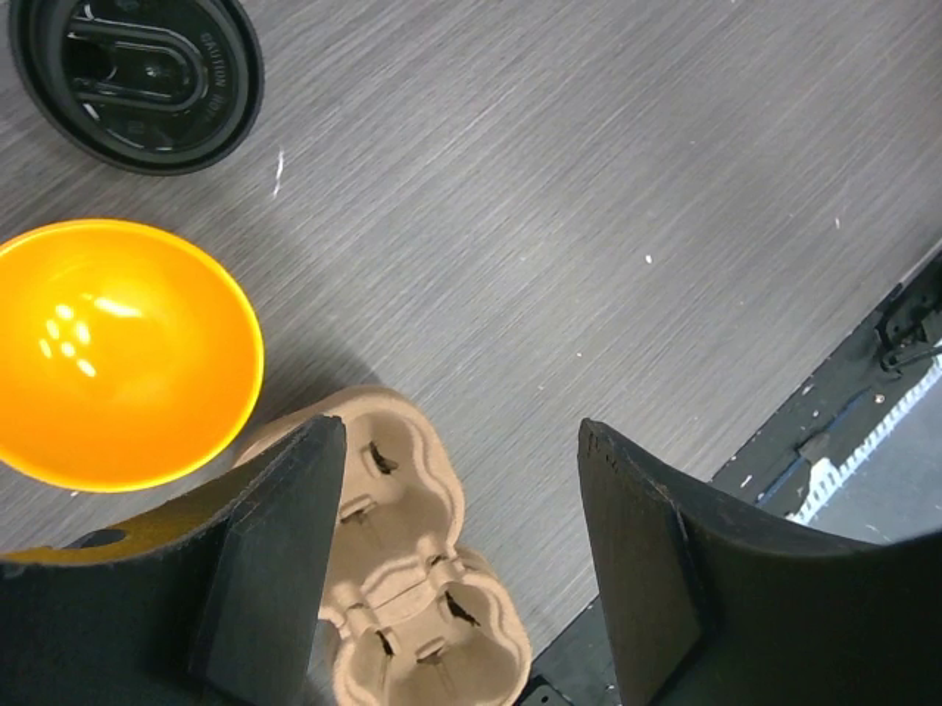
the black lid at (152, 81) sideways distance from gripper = left 12.2 centimetres
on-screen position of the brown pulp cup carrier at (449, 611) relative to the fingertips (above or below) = below
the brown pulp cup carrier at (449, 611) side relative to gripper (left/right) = left
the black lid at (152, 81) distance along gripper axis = 14.8 centimetres
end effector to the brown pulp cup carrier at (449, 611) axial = 2.4 centimetres
